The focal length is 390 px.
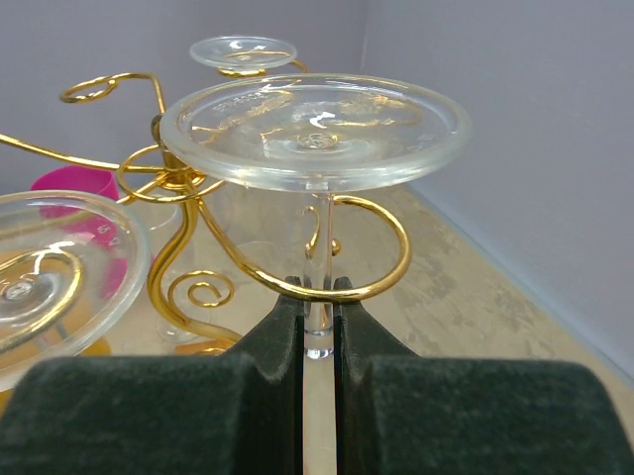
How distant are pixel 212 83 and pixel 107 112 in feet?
0.605

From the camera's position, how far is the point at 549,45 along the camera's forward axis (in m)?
0.471

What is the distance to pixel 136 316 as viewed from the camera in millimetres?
504

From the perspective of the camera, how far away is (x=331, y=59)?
78.0 cm

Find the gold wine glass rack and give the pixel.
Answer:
[168,178]

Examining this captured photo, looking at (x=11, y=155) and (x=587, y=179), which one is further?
(x=11, y=155)

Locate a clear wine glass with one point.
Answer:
(315,129)

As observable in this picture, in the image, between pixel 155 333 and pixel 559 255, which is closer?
pixel 155 333

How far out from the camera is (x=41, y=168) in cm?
65.5

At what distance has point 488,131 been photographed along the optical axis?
1.921ft

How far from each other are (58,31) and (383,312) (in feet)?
2.016

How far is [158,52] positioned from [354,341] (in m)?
0.697

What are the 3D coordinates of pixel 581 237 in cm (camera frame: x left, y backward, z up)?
(-33.6, -50.2, 0.6)

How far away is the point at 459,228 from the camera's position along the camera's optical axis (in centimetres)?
67.3

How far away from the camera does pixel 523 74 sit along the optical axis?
1.680 feet

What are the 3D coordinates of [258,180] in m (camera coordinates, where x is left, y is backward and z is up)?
(0.014, -0.082, 0.013)

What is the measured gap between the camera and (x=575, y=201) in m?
0.496

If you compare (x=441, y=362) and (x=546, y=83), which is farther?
(x=546, y=83)

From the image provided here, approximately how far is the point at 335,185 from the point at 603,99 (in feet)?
1.632
